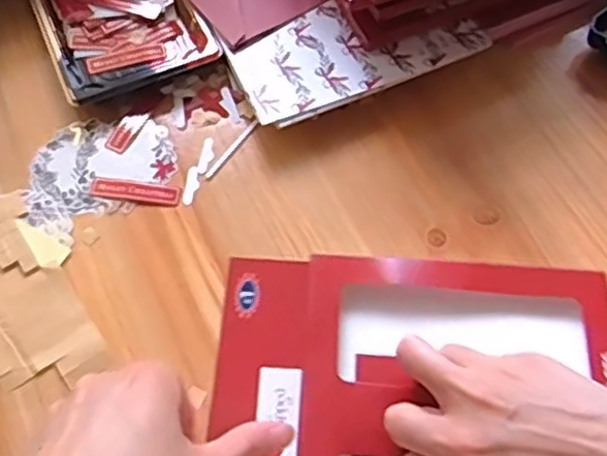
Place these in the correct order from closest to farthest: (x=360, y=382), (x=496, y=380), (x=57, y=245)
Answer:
(x=496, y=380) → (x=360, y=382) → (x=57, y=245)

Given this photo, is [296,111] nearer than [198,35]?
Yes

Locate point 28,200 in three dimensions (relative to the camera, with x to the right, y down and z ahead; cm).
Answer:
(-18.1, -1.9, 45.4)

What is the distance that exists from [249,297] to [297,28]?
0.674 feet

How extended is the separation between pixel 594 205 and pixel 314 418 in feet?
0.777

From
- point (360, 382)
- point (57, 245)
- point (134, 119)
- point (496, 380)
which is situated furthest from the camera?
point (134, 119)

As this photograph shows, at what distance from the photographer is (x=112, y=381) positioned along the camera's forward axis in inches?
12.40

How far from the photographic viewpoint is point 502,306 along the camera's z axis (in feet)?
1.388

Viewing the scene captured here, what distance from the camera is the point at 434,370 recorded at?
366 millimetres

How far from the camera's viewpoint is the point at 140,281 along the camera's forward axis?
0.435 metres

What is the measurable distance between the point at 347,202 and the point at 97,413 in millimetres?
226

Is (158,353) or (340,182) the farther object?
(340,182)

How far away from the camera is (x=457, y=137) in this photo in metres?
0.485

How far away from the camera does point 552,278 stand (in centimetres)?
42.7

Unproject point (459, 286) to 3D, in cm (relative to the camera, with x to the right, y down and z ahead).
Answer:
(9.6, 3.6, 42.4)

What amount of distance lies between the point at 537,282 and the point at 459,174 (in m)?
0.092

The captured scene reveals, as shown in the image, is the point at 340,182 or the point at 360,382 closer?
the point at 360,382

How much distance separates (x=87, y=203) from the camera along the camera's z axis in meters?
0.458

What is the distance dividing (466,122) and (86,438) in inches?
13.07

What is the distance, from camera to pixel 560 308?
0.420m

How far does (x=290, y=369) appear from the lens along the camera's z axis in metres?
0.409

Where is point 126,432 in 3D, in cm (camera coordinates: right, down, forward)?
(-7.3, 8.3, 28.7)

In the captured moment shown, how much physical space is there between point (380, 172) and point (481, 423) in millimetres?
189
